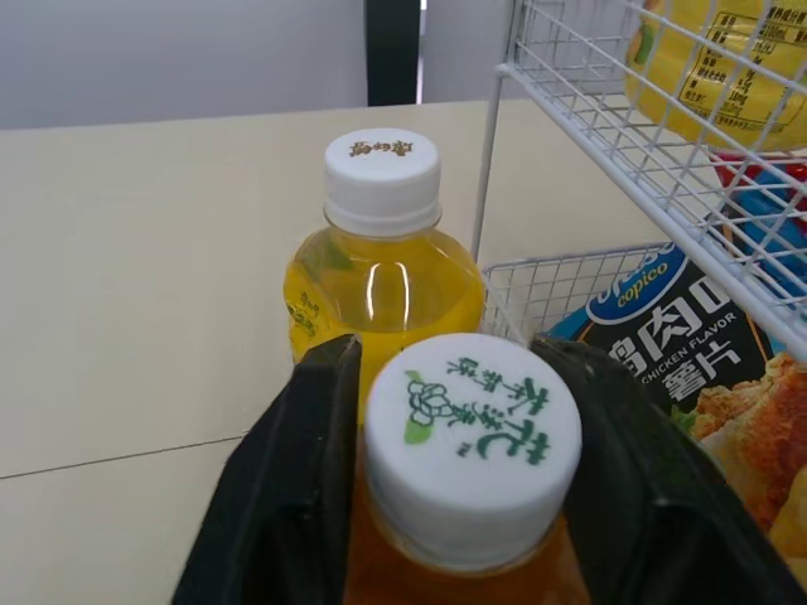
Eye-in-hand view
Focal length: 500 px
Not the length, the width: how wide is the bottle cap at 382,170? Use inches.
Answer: 1.1 inches
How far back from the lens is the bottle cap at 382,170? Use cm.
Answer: 11.7 centimetres
